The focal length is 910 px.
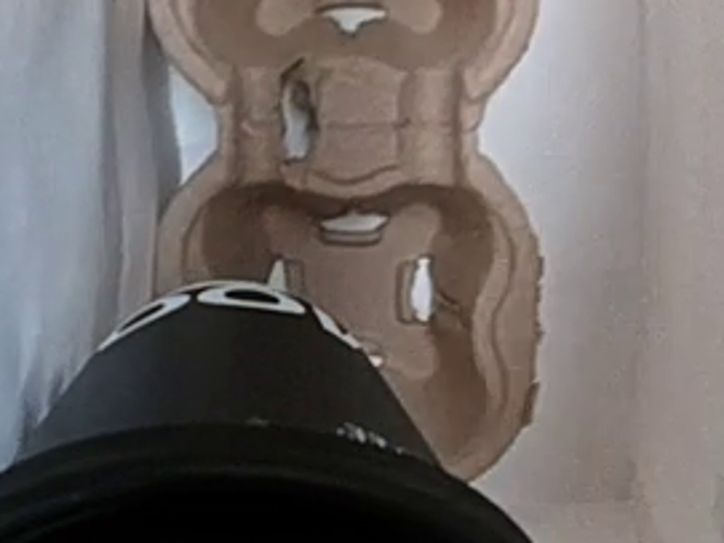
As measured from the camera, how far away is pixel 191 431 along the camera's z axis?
3.23 inches

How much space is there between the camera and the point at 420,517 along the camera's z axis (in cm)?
8.4

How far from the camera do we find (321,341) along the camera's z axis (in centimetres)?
14.6

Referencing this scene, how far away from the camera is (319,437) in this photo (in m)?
0.085

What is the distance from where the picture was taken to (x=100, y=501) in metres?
0.078

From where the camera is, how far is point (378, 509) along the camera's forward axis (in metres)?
0.083

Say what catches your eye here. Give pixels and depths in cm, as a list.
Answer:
- coffee [228,474]: 8.0 cm

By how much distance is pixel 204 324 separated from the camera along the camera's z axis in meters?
0.139

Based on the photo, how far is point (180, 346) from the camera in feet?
0.411
